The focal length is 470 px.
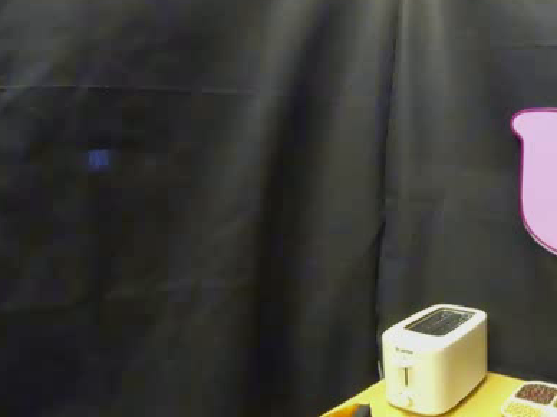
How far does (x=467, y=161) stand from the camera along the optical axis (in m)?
0.81

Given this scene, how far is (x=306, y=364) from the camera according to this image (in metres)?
0.94

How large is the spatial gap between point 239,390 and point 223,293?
0.23m

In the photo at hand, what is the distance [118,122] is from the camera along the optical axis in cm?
75.6

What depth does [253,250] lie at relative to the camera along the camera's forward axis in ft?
2.90

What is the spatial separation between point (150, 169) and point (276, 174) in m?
0.25

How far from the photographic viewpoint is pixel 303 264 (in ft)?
3.08

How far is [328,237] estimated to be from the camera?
940 mm

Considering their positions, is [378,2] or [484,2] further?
[378,2]

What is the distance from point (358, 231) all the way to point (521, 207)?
0.35 meters

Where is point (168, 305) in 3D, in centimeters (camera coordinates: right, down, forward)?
(-21.4, 19.1, 81.9)

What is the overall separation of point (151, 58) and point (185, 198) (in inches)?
11.15

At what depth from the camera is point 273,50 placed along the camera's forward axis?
0.87 meters

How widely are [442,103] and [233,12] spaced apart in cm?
46.9

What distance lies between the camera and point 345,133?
93.5 centimetres

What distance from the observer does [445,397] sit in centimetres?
65.3

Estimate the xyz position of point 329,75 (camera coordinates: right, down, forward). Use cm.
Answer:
(9.0, -31.0, 92.1)

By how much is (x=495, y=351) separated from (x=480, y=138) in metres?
0.48

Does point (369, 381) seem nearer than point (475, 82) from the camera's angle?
No

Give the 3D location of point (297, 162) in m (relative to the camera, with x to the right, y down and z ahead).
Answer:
(0.037, -0.102, 0.917)

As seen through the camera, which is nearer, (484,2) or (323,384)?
(484,2)
